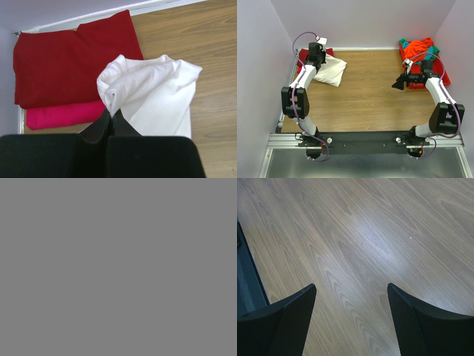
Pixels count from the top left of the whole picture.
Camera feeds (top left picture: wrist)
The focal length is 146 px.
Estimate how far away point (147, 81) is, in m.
0.171
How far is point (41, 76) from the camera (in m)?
0.301
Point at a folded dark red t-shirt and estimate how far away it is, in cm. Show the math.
Location: (70, 63)
Opposite edges: (15, 75), (140, 49)
Apparent span = √((140 - 15)² + (75 - 49)²) = 128 px
True span ≈ 26.7 cm
Distance = focal length · true span / apparent span = 146 · 26.7 / 128 = 30.5 cm
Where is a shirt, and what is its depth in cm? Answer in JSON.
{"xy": [155, 96], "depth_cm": 19.4}
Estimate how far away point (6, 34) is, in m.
0.408
